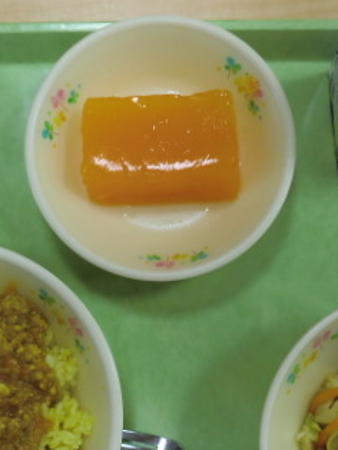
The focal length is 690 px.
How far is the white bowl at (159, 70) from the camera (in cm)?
33.6
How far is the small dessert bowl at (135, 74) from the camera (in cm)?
33.6
